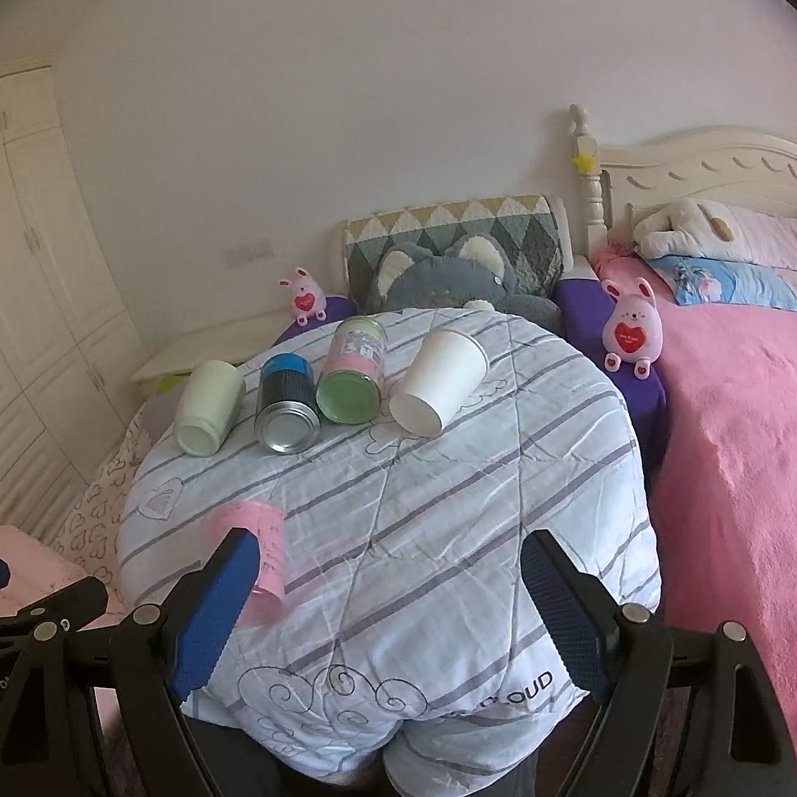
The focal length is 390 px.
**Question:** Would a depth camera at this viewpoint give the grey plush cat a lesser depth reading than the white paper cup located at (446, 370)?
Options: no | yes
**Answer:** no

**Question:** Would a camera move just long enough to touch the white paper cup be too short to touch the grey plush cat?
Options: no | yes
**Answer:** yes

